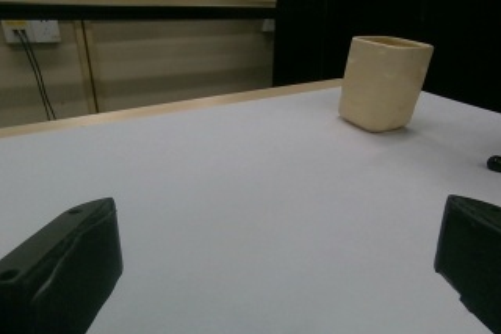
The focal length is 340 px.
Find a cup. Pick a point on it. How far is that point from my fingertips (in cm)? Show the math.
Where the fingertips would meet: pixel (273, 211), depth ≈ 11.4 cm
Cup: pixel (384, 82), depth ≈ 41.1 cm
Forward = object depth - fingertip depth = 41.1 - 11.4 = 29.7 cm
Right of the fingertips ≈ 16.0 cm
Down from the fingertips ≈ -13.6 cm
Straight-line distance = √(forward² + right² + down²) = √(29.7² + 16.0² + (-13.6)²) = 36.4 cm
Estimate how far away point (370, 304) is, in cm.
20.7
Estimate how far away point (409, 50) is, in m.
0.39
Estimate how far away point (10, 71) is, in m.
1.19
